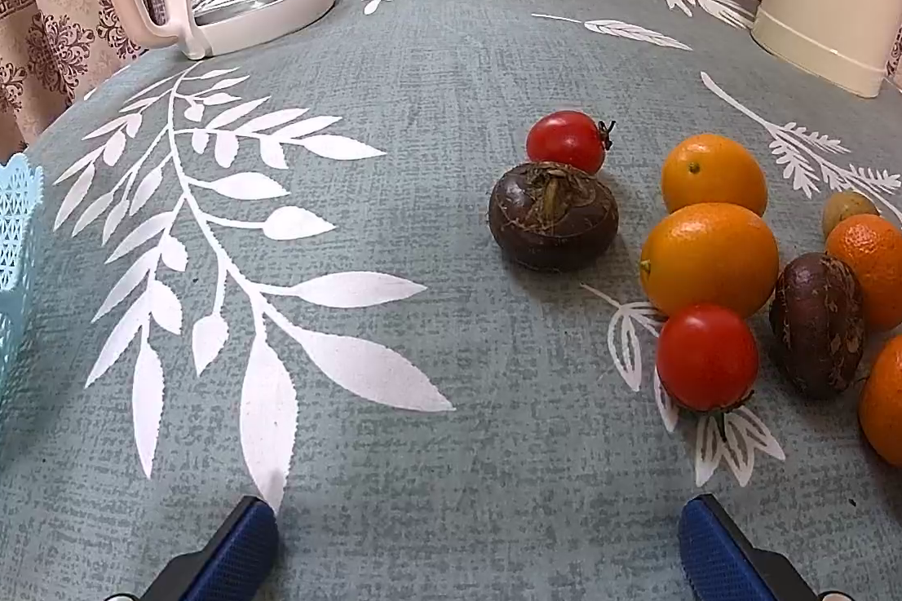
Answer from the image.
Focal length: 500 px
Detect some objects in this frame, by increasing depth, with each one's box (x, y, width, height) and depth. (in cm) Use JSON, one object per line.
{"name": "brown chestnut", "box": [769, 253, 97, 146], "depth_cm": 11.0}
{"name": "red cherry tomato", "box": [656, 304, 103, 108], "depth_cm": 11.2}
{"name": "brown chestnut", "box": [489, 162, 129, 109], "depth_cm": 14.2}
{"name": "small tan round fruit", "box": [822, 192, 57, 49], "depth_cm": 14.7}
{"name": "red cherry tomato", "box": [526, 111, 88, 64], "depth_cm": 16.7}

